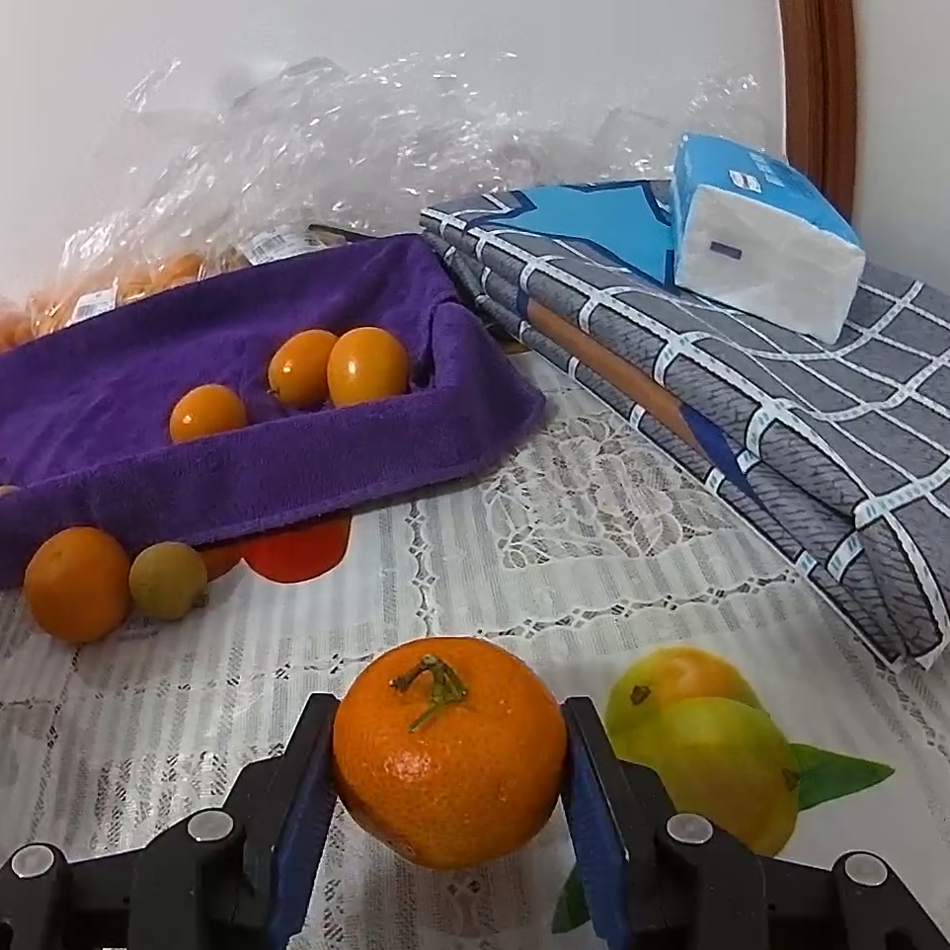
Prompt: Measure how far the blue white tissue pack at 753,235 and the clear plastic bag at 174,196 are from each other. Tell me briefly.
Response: roughly 43.0cm

